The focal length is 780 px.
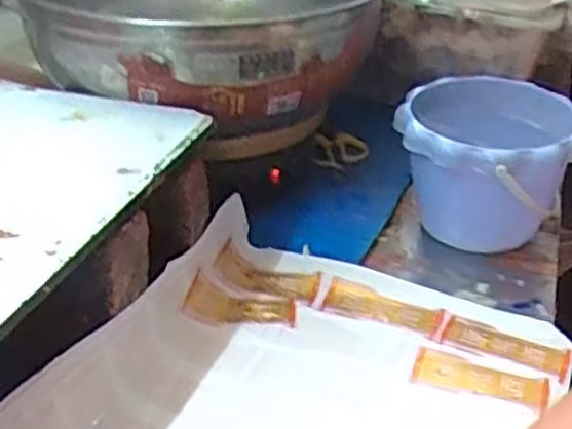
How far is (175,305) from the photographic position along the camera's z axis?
1.863 feet

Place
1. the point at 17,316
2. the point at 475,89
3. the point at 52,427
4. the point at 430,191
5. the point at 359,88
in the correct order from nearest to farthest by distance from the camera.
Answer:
1. the point at 17,316
2. the point at 52,427
3. the point at 430,191
4. the point at 475,89
5. the point at 359,88

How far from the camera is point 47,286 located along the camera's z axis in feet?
1.366

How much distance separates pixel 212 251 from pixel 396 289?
5.93 inches

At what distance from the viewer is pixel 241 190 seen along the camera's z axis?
2.173ft

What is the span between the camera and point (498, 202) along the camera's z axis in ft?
2.030

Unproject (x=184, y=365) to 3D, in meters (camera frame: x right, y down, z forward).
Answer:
(-0.070, 0.104, 0.540)

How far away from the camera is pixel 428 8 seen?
0.821 meters

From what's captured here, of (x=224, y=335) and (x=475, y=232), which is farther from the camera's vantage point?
(x=475, y=232)

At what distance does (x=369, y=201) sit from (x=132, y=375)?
0.309 metres

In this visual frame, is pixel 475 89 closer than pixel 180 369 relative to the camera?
No

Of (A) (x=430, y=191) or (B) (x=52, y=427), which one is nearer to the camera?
(B) (x=52, y=427)

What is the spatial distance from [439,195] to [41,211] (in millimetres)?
325

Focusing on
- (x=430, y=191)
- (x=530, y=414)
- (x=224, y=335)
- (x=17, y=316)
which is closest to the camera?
(x=17, y=316)

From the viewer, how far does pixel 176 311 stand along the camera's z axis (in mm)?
566

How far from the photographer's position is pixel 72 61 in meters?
0.605

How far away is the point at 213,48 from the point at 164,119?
0.063 m

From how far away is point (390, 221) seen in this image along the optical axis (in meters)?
0.721

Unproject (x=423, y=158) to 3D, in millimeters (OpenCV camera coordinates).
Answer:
(111, -45, 623)

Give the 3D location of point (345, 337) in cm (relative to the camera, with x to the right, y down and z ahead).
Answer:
(4.4, 9.1, 57.4)

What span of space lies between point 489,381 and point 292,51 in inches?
10.91

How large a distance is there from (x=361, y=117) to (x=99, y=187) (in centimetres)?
41.7

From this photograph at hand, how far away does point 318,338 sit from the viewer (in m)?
0.572
